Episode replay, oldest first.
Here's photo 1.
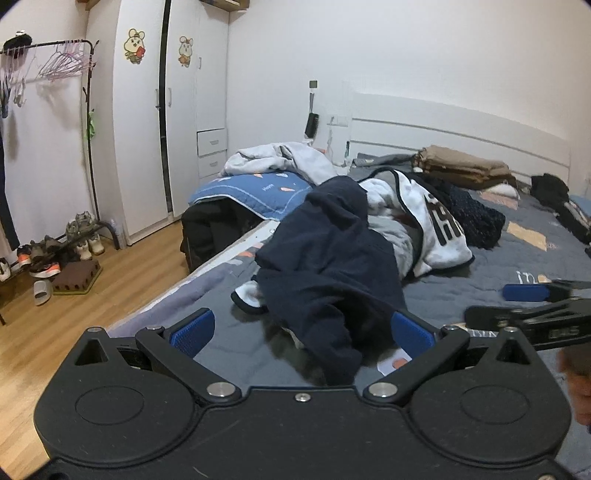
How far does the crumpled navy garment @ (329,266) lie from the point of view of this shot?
41 centimeters

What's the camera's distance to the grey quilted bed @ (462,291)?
48 centimeters

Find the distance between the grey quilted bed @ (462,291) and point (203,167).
202 centimeters

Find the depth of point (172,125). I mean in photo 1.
159 centimeters

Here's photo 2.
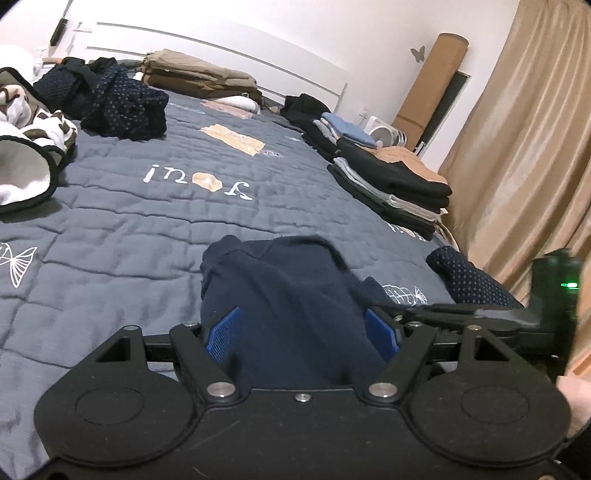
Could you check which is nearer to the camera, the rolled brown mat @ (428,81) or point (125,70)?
point (125,70)

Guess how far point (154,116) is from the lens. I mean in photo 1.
145 centimeters

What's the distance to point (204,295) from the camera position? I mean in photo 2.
23 centimeters

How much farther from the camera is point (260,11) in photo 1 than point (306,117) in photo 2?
30 centimeters

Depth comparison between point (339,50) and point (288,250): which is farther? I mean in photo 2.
point (339,50)

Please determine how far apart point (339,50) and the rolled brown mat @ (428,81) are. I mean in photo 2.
69 centimeters

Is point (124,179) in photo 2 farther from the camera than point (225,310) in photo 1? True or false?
false

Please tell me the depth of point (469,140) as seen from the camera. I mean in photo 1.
149 centimeters

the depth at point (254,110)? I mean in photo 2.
129 centimeters

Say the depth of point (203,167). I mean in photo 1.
203 centimeters

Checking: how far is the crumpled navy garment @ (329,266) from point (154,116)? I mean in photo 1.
167 centimeters

